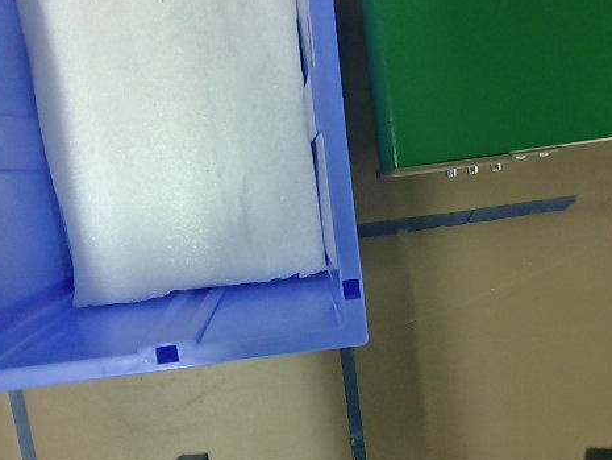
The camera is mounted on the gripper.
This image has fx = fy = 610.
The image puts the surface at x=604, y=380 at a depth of 46.0 cm.
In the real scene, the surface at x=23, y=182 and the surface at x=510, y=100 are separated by 29.3 cm, point to point.
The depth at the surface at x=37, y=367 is 30.8 cm.
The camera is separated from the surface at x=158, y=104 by 39.6 cm.
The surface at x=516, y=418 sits 46.2 cm from the camera.
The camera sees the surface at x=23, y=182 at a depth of 37.1 cm.
